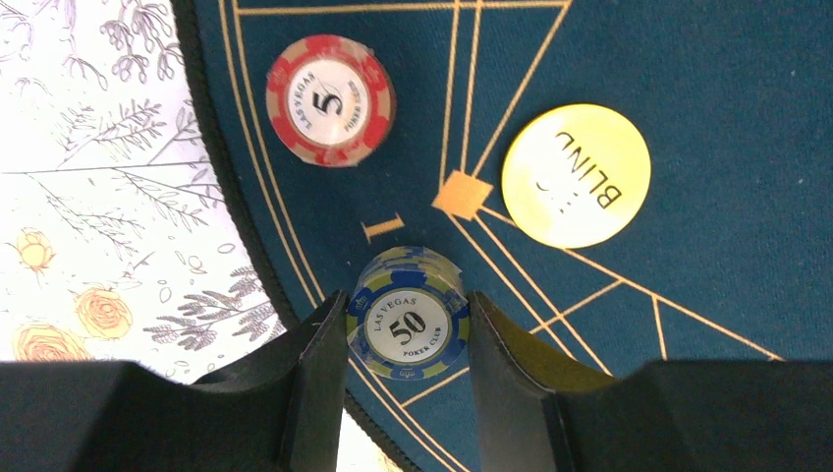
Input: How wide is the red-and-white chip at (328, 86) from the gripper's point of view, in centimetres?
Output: ~4.0 centimetres
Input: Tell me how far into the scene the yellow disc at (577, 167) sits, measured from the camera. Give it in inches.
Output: ~5.7 inches
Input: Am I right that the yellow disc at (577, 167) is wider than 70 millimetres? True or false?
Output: False
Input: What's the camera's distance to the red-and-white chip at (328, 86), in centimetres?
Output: ~13.2 centimetres
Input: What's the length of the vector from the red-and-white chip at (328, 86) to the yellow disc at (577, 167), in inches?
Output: ~3.4 inches
